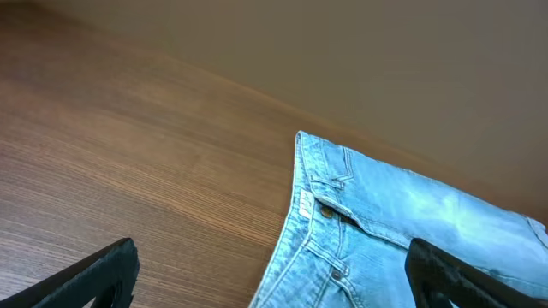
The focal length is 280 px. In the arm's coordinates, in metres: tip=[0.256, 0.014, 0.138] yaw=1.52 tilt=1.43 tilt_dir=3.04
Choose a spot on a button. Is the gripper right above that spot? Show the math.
Button: pixel (326, 210)
Spot straight below the gripper: below the image
Gap right in the image ≈ 0.125 m
Gap up in the image ≈ 0.194 m
Image right, in the arm's axes = (cos(yaw), sin(yaw)) = (cos(1.52), sin(1.52)) = (0.051, 0.999)
Image up, in the arm's axes = (-sin(yaw), cos(yaw)) = (-0.999, 0.051)
Move = gap right × image right + gap up × image up = 0.125 × (0.051, 0.999) + 0.194 × (-0.999, 0.051) = (-0.187, 0.135) m
New position = tip + move = (0.256, 0.014) + (-0.187, 0.135) = (0.069, 0.149) m
Length of the move = √((-0.187)² + 0.135²) = 0.231 m
Lined up (within 0.02 m)? 0.231 ≥ 0.02, so no
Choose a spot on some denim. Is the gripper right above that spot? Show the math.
Denim: pixel (337, 263)
Spot straight below the gripper: below the image
Gap right in the image ≈ 0.123 m
Gap up in the image ≈ 0.112 m
Image right, in the arm's axes = (cos(yaw), sin(yaw)) = (cos(1.52), sin(1.52)) = (0.051, 0.999)
Image up, in the arm's axes = (-sin(yaw), cos(yaw)) = (-0.999, 0.051)
Move = gap right × image right + gap up × image up = 0.123 × (0.051, 0.999) + 0.112 × (-0.999, 0.051) = (-0.106, 0.129) m
New position = tip + move = (0.256, 0.014) + (-0.106, 0.129) = (0.150, 0.143) m
Length of the move = √((-0.106)² + 0.129²) = 0.167 m
Lined up (within 0.02 m)? 0.167 ≥ 0.02, so no
